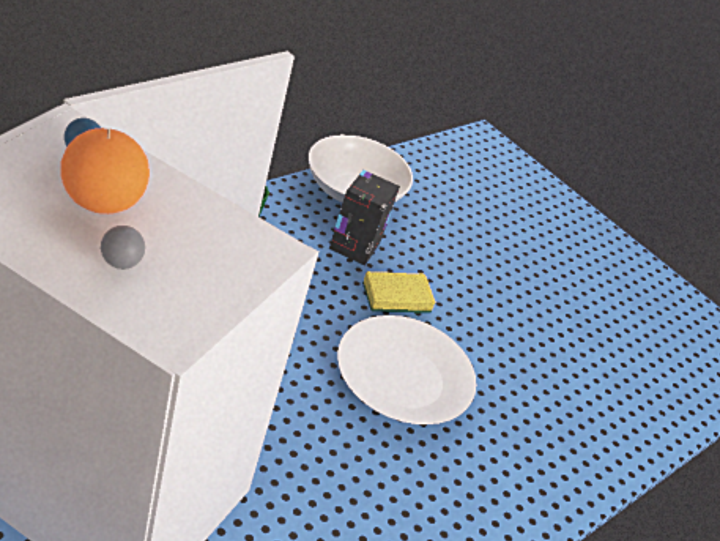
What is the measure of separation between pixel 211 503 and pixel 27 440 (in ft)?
0.75

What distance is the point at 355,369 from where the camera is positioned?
1380 mm

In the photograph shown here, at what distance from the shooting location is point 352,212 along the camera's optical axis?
1527mm

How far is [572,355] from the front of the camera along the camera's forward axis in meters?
1.54

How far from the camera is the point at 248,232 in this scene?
914mm

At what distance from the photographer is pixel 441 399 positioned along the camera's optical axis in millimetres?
1385

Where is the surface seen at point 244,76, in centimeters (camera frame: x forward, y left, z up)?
(115.8, 14.5, 24.4)

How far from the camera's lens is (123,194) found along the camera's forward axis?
2.774ft

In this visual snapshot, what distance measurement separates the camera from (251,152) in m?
1.26

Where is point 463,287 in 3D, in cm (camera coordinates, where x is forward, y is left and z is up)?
(160.4, -18.0, -3.0)

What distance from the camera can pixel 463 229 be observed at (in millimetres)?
1731

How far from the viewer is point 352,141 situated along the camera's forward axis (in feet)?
5.83

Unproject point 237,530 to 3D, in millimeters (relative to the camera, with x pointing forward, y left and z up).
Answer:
(1138, 154, -326)

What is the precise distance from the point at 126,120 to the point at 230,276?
1.029 ft
